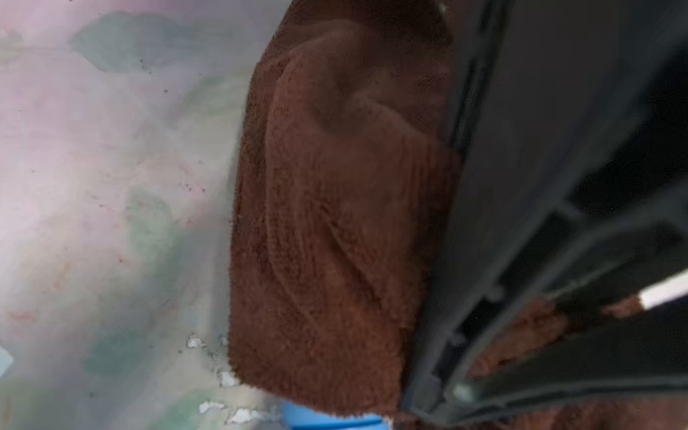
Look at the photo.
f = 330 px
What is the true 3D distance from pixel [32, 116] to pixel [70, 147] (centimetres)?
=> 2.0
depth of pixel [70, 147]
(Unit: centimetres)
=> 12.5
Which one's further back, pixel [75, 1] or pixel [214, 208]?
=> pixel [75, 1]
How far does the camera sit from pixel [114, 158] (centimetres)?
=> 12.5
Of pixel [24, 256] and pixel [161, 69], which sits deeper in the scene?
=> pixel [161, 69]
Can you tell how far pixel [32, 116] is from the camera (centimetres)?
=> 12.9
Measure pixel [161, 69] to pixel [75, 1], straight line. (Unit: centimetres)
=> 5.0
